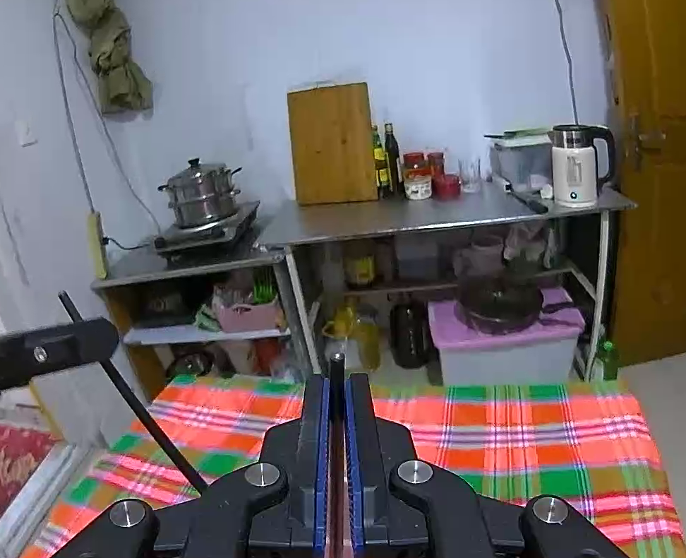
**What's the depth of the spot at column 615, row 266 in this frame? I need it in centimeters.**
137.3 cm

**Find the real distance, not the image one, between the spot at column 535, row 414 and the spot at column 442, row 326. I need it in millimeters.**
975 mm

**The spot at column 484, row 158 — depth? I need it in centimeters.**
158.5 cm

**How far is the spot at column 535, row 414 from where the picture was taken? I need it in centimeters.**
52.7 cm

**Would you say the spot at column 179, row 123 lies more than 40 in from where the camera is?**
Yes

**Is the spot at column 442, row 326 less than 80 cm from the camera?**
No

